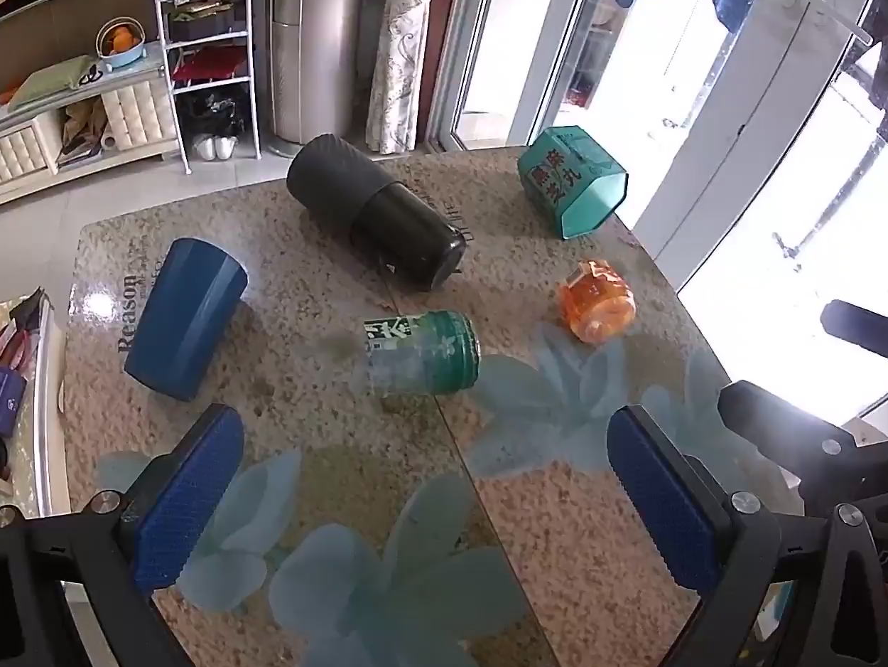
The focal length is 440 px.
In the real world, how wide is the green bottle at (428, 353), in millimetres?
About 82 millimetres.
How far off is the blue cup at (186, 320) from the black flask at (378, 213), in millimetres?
About 183 millimetres.
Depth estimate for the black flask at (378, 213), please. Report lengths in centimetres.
About 37.2 centimetres.
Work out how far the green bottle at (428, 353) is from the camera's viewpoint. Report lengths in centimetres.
About 30.3 centimetres.
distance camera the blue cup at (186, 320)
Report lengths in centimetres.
About 29.0 centimetres.
